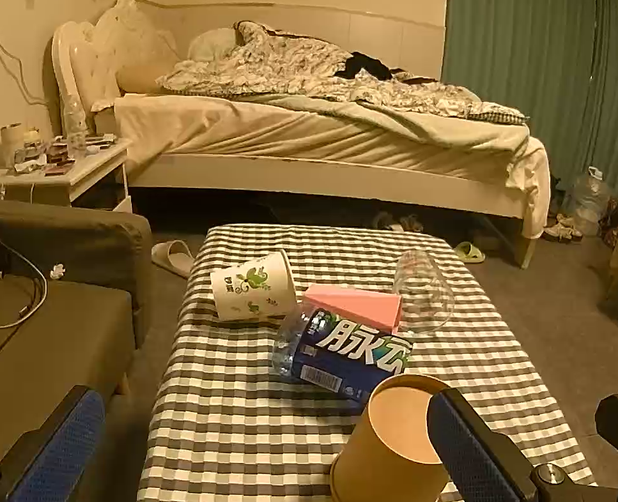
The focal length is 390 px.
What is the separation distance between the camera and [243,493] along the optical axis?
238 millimetres

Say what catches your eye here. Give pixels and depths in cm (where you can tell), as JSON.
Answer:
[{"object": "blue-labelled bottle", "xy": [344, 352], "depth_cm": 30.0}, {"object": "pink carton", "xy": [353, 304], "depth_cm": 36.9}, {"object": "printed white paper cup", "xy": [254, 285], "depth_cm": 38.2}, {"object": "tan paper cup", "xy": [385, 464], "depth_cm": 20.0}, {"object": "bed", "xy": [318, 142], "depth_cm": 144.1}, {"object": "clear plastic cup", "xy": [424, 282]}]

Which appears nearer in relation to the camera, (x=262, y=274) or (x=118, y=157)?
(x=262, y=274)

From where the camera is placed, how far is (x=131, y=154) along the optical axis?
53.89 inches

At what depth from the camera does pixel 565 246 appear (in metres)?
2.078

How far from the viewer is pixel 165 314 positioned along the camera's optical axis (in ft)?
3.786

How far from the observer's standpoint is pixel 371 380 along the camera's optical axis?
294 mm

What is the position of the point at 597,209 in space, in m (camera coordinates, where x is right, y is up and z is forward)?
(1.995, 0.321, 2.163)

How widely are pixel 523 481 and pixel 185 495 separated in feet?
0.801

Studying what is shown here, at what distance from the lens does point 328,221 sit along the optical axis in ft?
5.845

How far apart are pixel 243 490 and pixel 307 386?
0.120 m

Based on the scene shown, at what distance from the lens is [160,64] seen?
5.368 feet

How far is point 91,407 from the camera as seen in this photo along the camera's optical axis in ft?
0.298

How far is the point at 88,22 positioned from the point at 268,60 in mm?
878

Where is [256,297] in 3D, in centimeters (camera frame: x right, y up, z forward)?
(-5.1, -4.6, 38.2)

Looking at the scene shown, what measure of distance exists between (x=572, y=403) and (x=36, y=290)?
1.520 meters

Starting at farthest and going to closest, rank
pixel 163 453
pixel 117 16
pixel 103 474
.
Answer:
pixel 117 16 → pixel 103 474 → pixel 163 453

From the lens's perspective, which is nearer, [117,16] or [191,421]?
[191,421]
